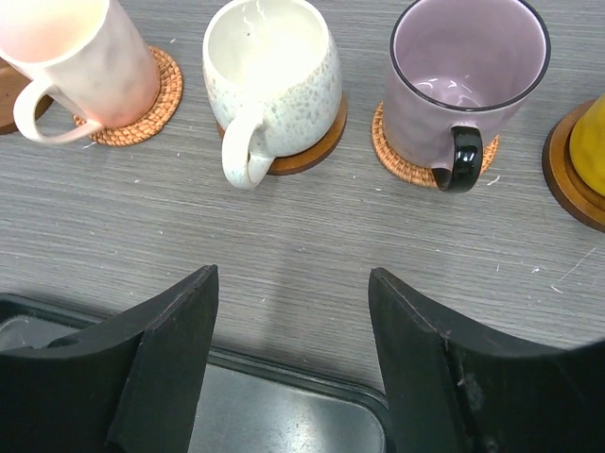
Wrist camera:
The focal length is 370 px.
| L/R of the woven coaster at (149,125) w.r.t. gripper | left |
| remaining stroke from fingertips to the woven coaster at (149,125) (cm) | 20 |
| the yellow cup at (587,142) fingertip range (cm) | 23 |
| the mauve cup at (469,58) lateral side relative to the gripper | right |
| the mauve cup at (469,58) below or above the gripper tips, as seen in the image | above |
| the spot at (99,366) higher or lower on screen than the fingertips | lower |
